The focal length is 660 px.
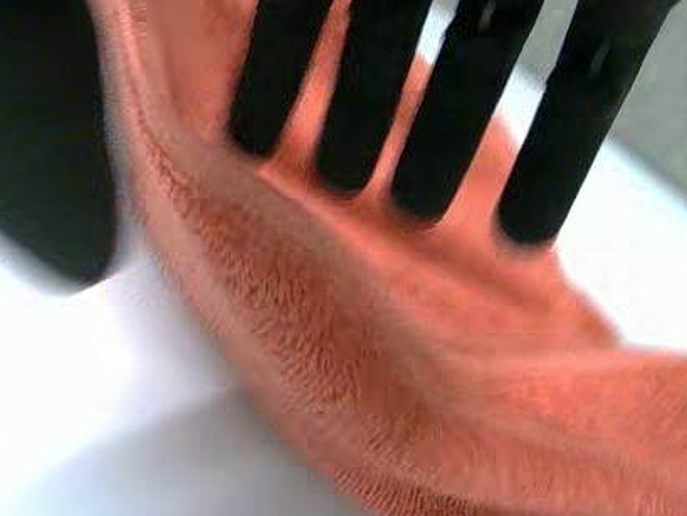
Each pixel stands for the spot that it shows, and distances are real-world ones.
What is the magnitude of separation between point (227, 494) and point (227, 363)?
49mm

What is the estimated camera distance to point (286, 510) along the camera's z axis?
0.669 ft

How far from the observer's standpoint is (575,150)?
125mm

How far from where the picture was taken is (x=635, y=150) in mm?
666

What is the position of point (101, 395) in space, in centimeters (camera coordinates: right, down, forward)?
(-7.7, 4.4, 20.5)

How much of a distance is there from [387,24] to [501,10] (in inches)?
0.85

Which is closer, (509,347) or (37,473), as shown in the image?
(37,473)

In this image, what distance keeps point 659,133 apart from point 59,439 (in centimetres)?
62.3

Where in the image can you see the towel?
(474, 382)

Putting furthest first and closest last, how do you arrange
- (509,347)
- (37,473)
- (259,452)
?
(509,347), (259,452), (37,473)

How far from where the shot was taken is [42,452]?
186 millimetres

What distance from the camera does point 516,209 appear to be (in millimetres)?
134

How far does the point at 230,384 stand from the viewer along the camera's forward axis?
0.227m

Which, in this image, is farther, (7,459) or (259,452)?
(259,452)

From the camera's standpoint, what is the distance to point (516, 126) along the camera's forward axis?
57.4 centimetres

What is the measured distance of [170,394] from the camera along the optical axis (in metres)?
0.215

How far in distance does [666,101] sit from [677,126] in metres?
0.026

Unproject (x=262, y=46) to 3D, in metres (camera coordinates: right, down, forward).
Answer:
(-0.016, -0.042, 0.132)
